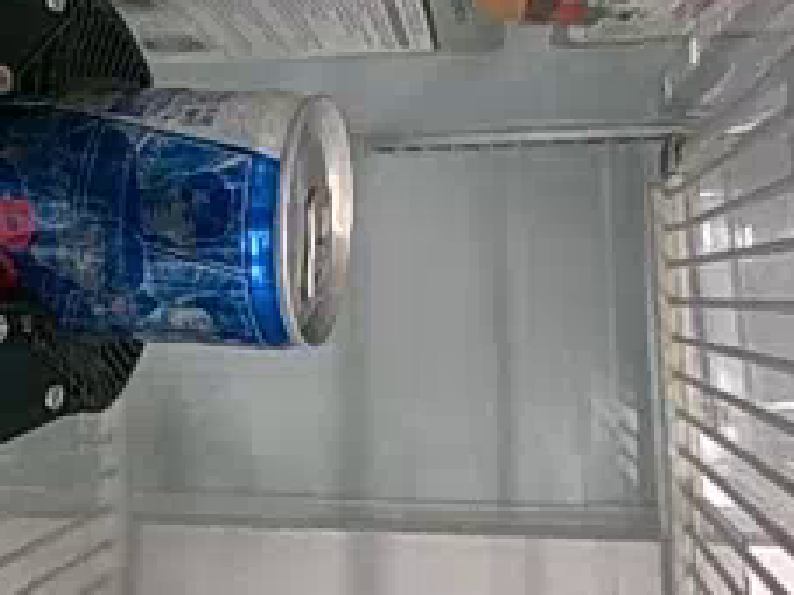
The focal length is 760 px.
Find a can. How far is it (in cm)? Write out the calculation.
Location: (148, 208)
Endpoints: (50, 310), (57, 107)
Apparent span = √((57 − 50)² + (310 − 107)²) = 203 px
Actual span ≈ 3.8 cm
Depth = focal length × actual span ÷ apparent span = 760 × 3.8 ÷ 203 = 14.2 cm
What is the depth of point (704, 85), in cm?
26.7
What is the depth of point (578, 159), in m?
0.38
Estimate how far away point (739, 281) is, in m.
0.26
